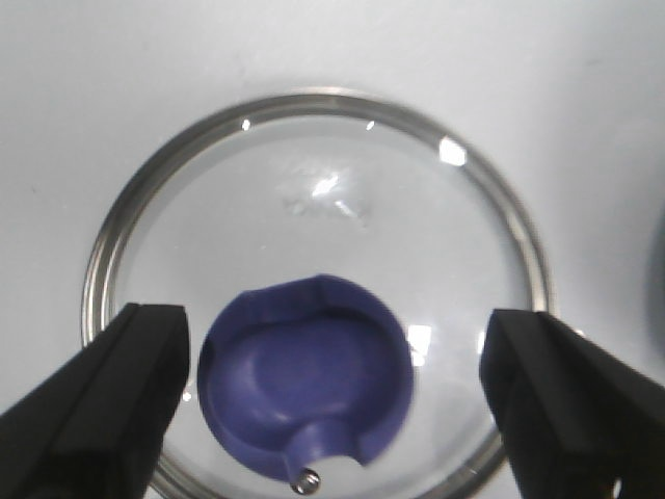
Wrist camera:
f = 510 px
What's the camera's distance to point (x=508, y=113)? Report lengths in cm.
approximately 18.8 centimetres

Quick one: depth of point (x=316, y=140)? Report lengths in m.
approximately 0.192 metres

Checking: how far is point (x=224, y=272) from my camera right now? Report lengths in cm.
approximately 19.8 centimetres

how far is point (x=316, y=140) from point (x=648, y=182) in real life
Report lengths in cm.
approximately 12.3 centimetres

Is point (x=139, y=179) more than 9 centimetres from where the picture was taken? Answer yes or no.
yes

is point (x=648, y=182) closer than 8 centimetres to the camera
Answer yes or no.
no

